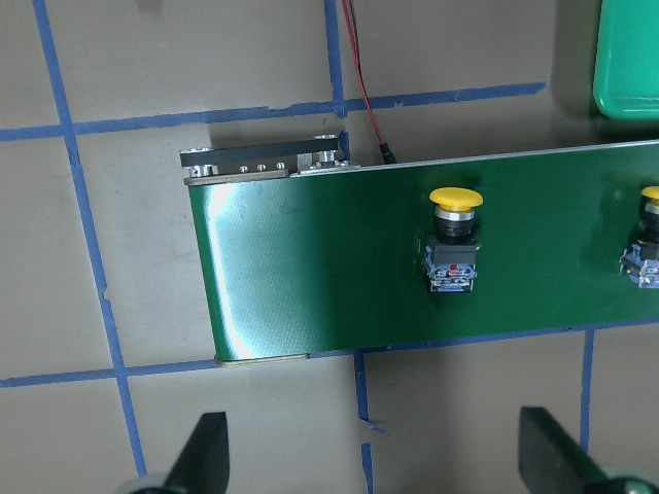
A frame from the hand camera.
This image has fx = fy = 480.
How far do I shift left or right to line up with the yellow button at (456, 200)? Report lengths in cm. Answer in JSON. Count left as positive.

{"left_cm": -7.8}

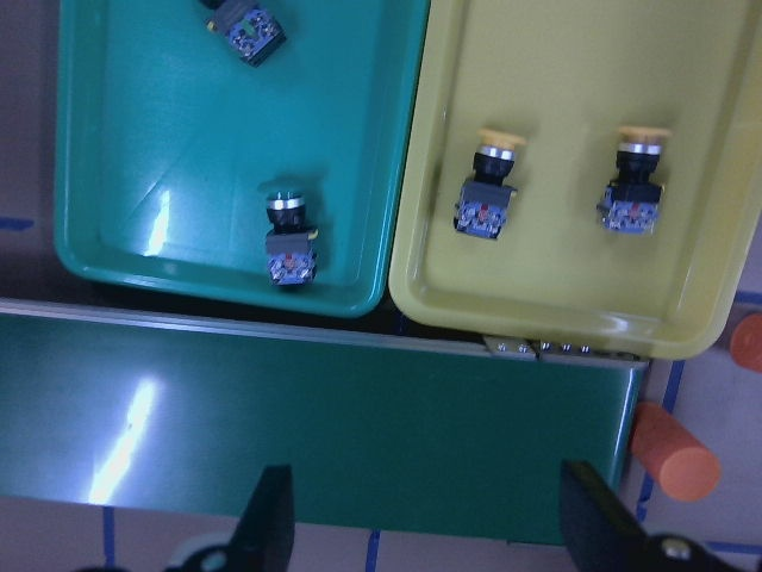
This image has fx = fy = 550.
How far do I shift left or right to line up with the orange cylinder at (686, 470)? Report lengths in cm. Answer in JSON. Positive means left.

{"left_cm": -21.0}

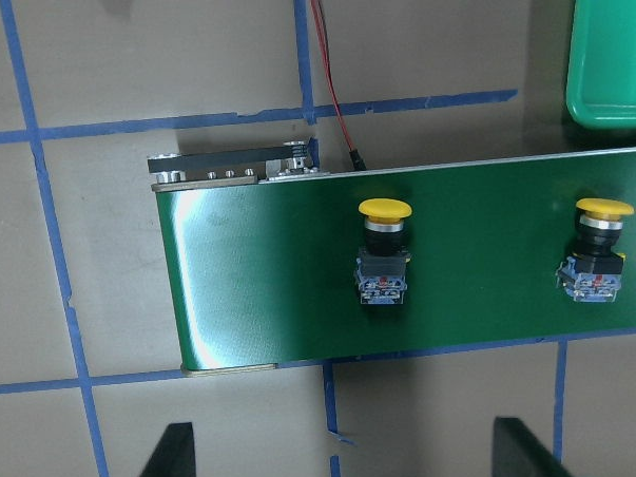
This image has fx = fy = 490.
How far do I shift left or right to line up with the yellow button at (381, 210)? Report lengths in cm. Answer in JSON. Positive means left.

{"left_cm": -4.4}

